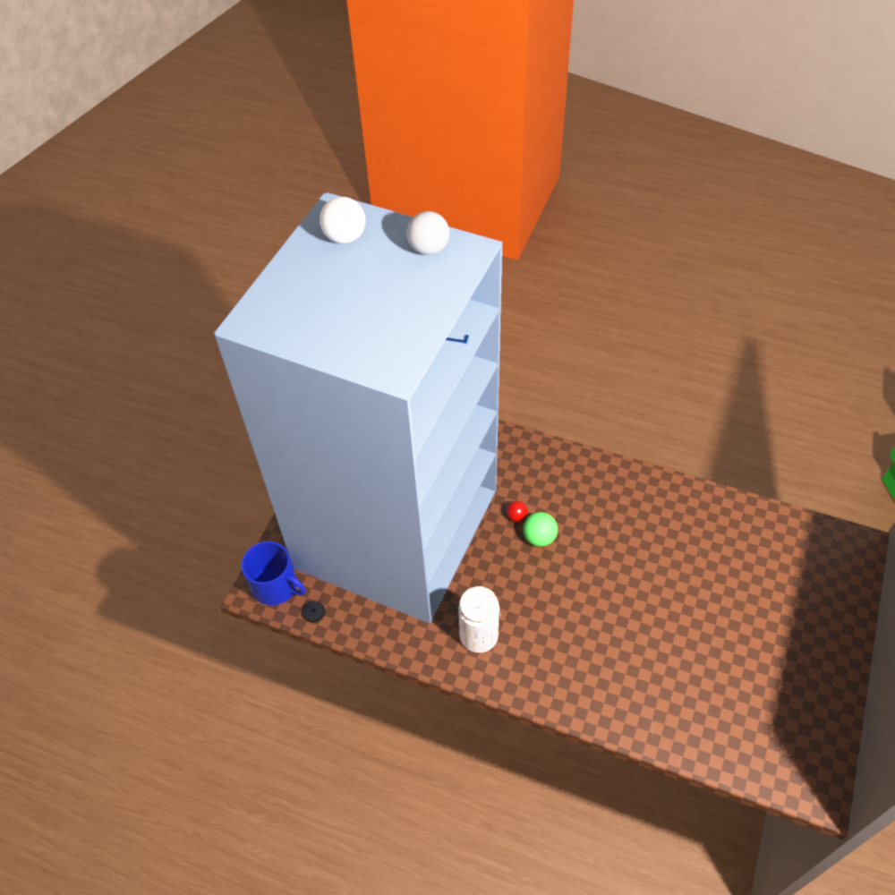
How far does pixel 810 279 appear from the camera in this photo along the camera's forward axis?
3295 millimetres

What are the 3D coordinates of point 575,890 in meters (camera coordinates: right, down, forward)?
(0.294, 1.024, 2.178)

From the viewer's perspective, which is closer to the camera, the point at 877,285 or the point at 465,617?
the point at 465,617

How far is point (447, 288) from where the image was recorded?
53.45 inches

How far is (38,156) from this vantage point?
3.826 metres

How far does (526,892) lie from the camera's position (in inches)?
85.77

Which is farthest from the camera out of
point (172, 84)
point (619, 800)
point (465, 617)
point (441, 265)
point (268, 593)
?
point (172, 84)

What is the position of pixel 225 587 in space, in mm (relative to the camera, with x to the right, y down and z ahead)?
(-625, 395, 2661)

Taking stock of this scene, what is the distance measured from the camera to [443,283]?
1.364m

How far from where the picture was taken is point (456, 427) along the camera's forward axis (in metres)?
1.550

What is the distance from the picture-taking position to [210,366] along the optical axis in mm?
3142

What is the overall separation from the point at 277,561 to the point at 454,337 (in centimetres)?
64.9

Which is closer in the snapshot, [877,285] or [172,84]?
[877,285]

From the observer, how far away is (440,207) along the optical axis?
10.922ft

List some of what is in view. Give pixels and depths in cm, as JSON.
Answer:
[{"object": "jar", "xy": [478, 619], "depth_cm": 164.6}, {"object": "mug", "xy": [267, 569], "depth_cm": 186.8}]

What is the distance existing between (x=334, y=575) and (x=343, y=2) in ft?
11.575

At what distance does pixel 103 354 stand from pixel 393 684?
1.553 meters

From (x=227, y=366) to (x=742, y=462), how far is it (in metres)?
1.926
